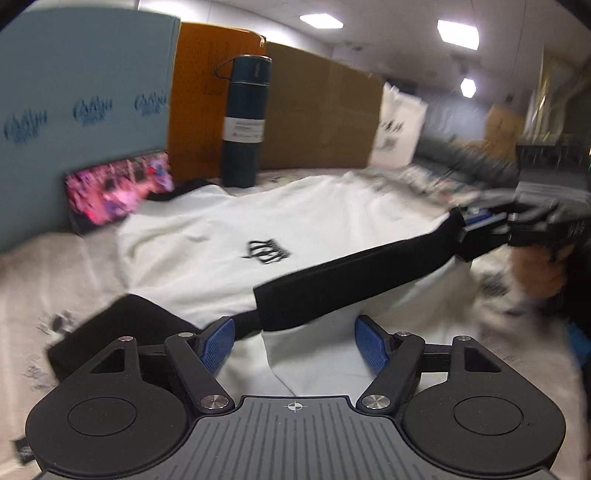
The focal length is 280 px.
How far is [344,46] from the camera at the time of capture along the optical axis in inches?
191.62

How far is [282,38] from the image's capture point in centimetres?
394.8

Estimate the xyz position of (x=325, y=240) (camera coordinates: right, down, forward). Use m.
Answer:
(0.028, -0.014, 0.276)

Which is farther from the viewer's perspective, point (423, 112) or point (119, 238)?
point (423, 112)

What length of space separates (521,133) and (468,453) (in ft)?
13.785

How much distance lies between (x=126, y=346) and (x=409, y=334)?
0.347ft

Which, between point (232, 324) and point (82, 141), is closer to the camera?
point (232, 324)

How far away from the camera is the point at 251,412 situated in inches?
2.25

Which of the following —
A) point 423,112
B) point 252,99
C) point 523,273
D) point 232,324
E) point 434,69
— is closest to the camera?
point 232,324

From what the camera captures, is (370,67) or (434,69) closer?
(434,69)

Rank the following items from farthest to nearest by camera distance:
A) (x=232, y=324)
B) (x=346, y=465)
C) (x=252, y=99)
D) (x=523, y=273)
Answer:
(x=252, y=99)
(x=523, y=273)
(x=232, y=324)
(x=346, y=465)

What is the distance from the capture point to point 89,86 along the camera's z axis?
0.205 meters

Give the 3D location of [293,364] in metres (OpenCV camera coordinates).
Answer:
(-0.002, 0.056, 0.133)

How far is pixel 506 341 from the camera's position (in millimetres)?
189

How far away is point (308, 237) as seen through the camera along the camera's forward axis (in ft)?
0.898

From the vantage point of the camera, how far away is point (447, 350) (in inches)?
3.30

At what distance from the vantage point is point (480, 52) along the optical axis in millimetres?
2729

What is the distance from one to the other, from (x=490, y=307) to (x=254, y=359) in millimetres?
243

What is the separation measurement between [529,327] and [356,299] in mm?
231

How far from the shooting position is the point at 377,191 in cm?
49.8

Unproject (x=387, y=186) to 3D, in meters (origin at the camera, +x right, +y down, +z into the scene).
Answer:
(0.191, -0.145, 0.557)

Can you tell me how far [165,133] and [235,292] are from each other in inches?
11.47

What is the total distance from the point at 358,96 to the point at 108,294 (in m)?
0.719
